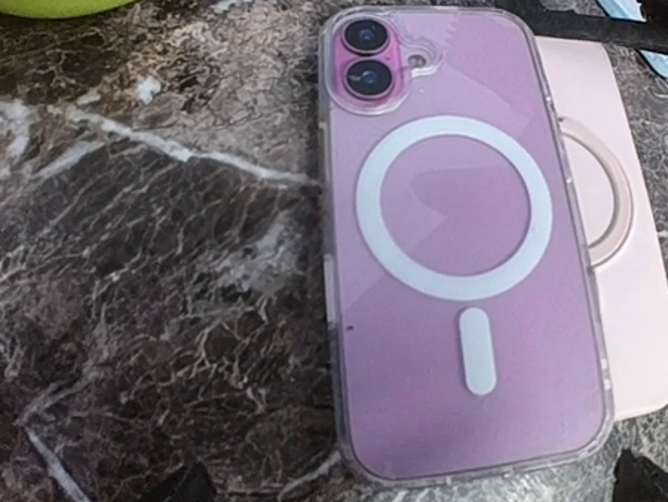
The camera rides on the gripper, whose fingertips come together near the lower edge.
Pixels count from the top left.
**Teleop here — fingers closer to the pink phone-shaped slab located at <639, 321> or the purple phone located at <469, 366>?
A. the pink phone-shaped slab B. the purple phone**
B. the purple phone

